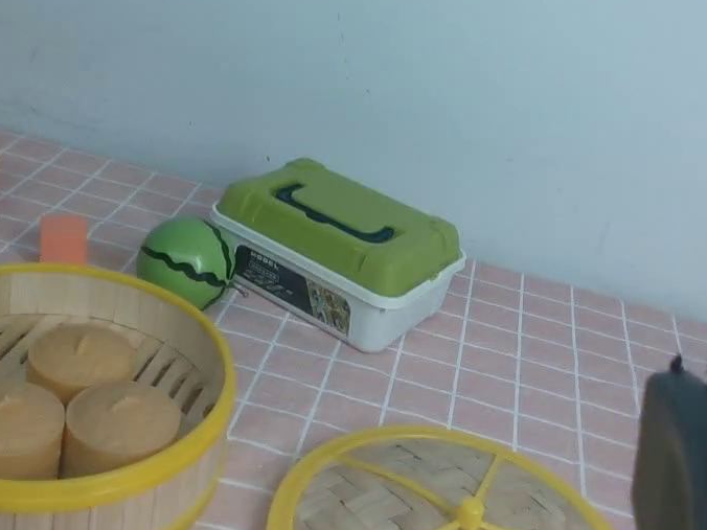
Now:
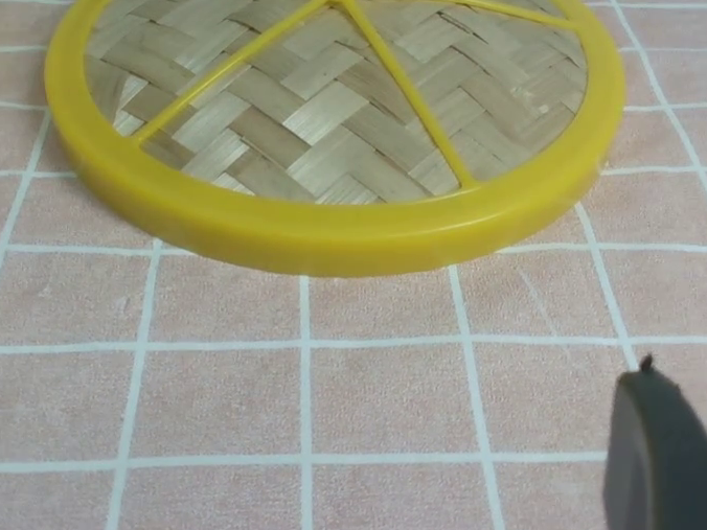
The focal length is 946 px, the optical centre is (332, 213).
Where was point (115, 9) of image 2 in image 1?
[319, 482]
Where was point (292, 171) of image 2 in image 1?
out of view
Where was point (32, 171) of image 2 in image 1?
out of view
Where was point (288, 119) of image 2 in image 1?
out of view
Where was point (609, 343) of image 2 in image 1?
out of view
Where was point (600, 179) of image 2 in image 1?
out of view
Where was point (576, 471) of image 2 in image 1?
out of view
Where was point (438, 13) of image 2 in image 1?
out of view
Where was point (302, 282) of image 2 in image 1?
out of view
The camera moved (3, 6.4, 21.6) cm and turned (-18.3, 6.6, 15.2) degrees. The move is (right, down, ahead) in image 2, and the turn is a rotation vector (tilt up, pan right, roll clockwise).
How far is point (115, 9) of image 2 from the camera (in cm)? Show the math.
Match in image 1: (319, 482)
Lens distortion: small
Corrected for the turn = (319, 482) rotated by (18.3, -6.6, -15.2) degrees = (242, 185)
Shift in y = 185 - 9 = 176 px
Pixels from centre = 185 - 213 = -28 px
Depth = (focal length × move down - pixels from centre × move ahead) / shift = (946 × 6.4 - (-28) × 21.6) / 176 = (6054.4 - (-604.8)) / 176 = 6659.2 / 176 = 37.8 cm
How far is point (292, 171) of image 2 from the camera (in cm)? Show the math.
Match in image 1: out of view, so can't triangulate
Depth ≈ 30.6 cm
